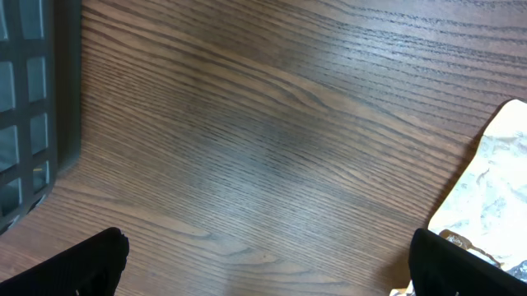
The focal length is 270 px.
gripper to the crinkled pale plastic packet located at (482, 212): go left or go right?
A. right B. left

A

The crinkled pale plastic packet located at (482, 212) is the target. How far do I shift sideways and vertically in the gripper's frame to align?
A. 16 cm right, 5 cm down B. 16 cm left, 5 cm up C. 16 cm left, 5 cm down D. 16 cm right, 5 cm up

A

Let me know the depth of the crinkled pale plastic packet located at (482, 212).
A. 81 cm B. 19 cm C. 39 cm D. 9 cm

B

